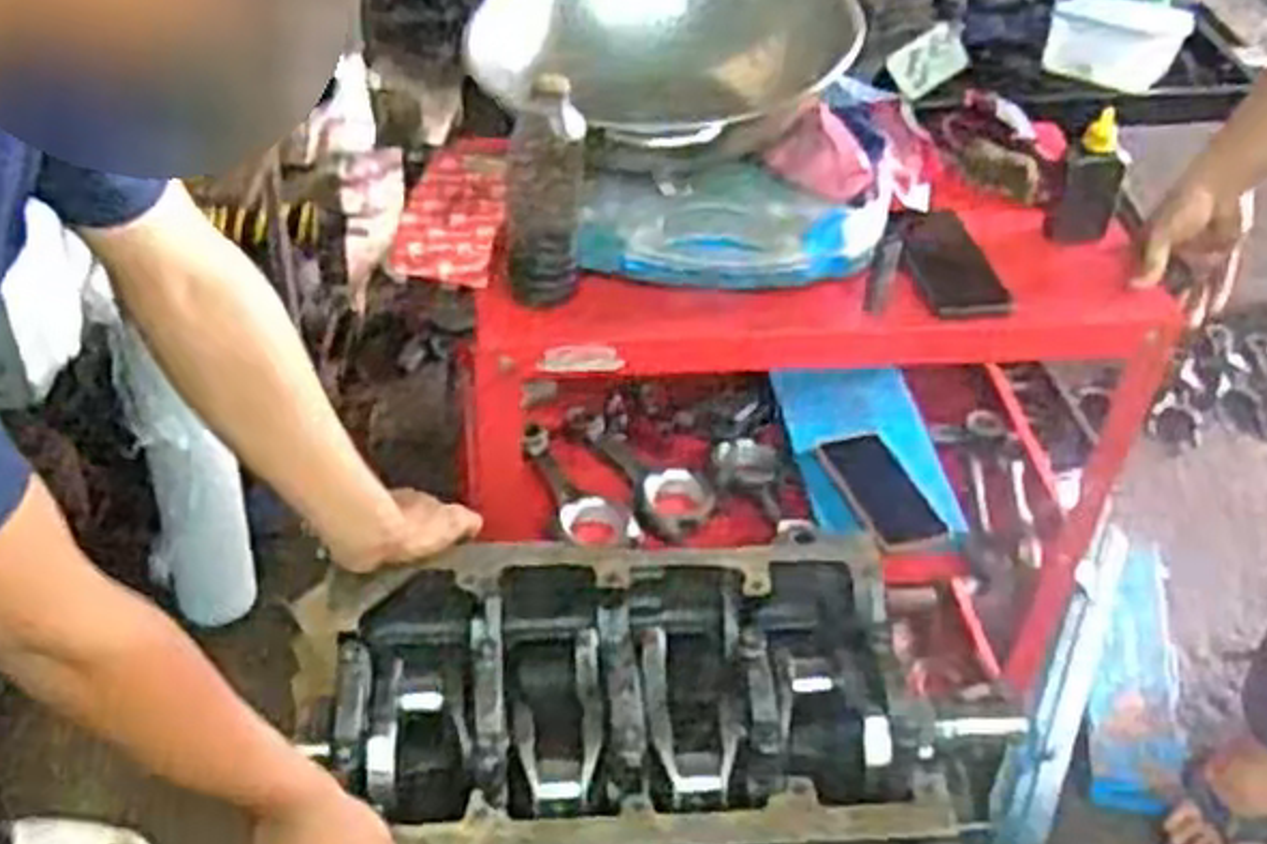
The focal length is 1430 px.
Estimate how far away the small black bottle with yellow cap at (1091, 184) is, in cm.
134.3
